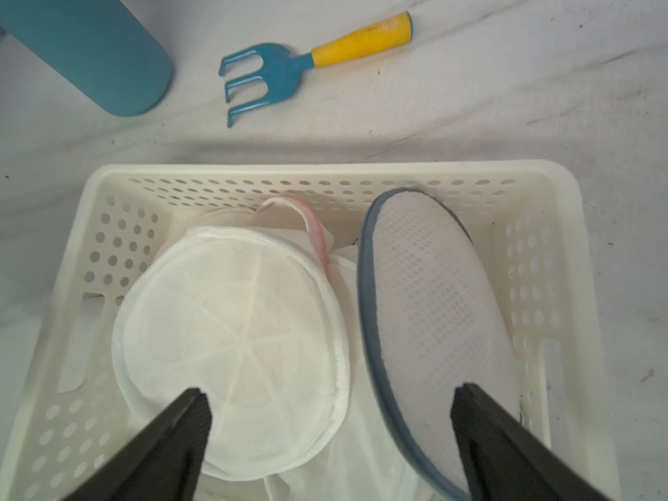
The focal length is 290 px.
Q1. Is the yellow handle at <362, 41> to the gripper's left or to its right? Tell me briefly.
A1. Easy: right.

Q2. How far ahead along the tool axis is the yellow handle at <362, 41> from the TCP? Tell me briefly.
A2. 11 inches along the approach axis.

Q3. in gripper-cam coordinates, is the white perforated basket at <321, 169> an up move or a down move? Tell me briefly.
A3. Up, as the camera sees it.

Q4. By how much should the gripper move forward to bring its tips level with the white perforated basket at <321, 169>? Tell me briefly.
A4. 5 inches forward.

